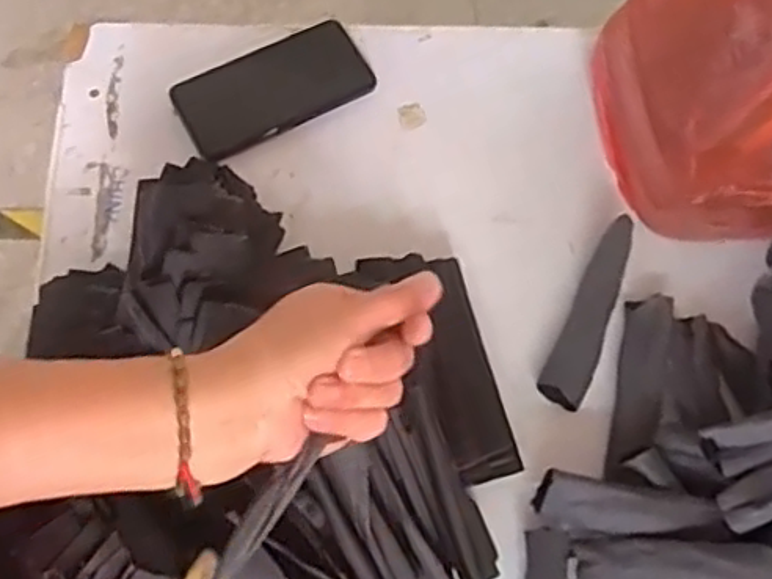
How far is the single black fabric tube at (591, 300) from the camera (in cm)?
65.8
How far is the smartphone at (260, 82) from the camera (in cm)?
74.8
